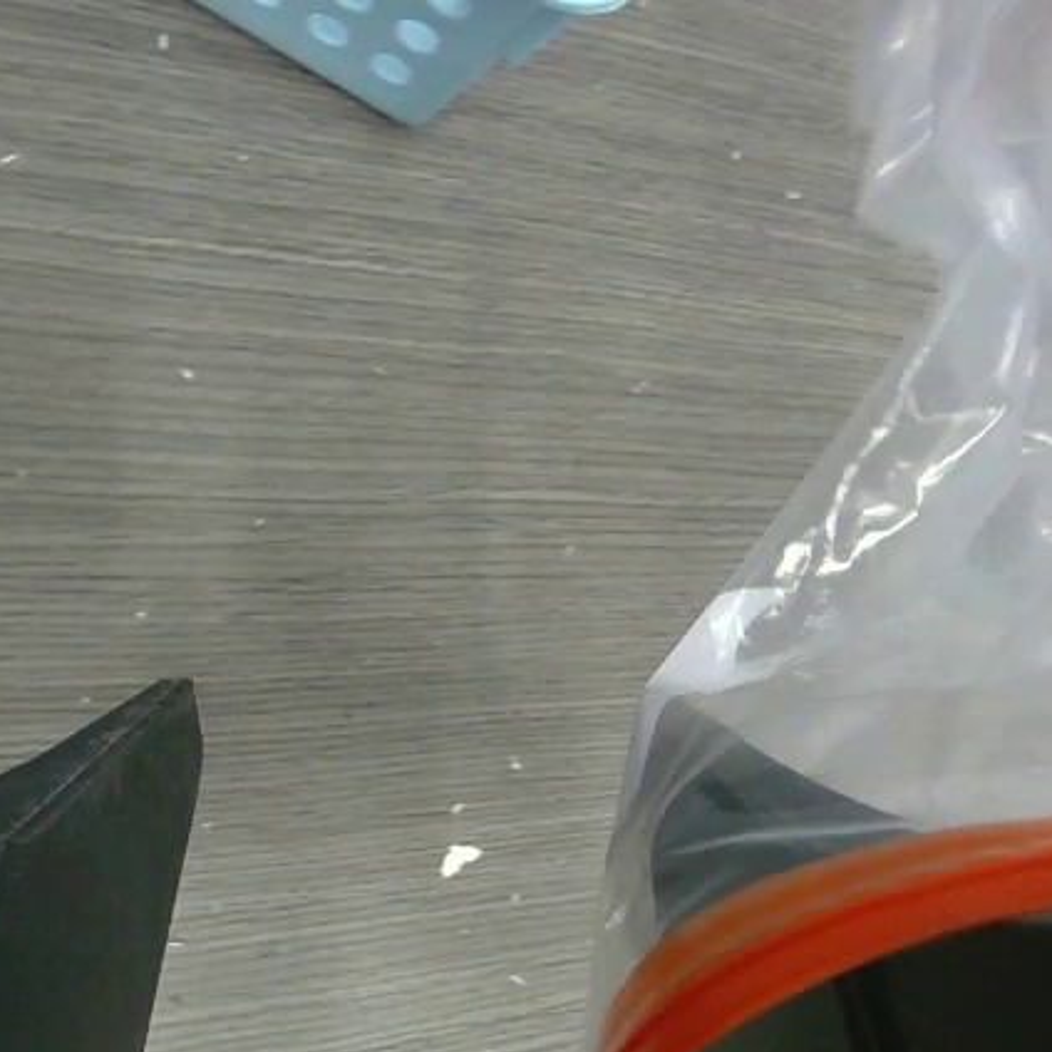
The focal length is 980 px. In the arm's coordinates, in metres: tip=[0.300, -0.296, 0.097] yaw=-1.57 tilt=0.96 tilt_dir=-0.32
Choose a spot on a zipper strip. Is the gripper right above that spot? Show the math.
Zipper strip: pixel (874, 906)
Going straight down, the gripper lands at: (272, 676)
Error right in the image ≈ 0.000 m
Error up in the image ≈ -0.007 m
Image right, in the arm's axes = (cos(yaw), sin(yaw)) = (cos(-1.57), sin(-1.57)) = (0.001, -1.000)
Image up, in the arm's axes = (-sin(yaw), cos(yaw)) = (1.000, 0.001)
Move = error right * image right + error up * image up = 0.000 * (0.001, -1.000) + (-0.007) * (1.000, 0.001) = (-0.007, 0.000) m
Target = tip + move = (0.300, -0.296) + (-0.007, 0.000) = (0.293, -0.296) m
Length of the move = sqrt((-0.007)^2 + 0.000^2) = 0.007 m
Lined up (within 0.02 m)? 0.007 < 0.02, so yes
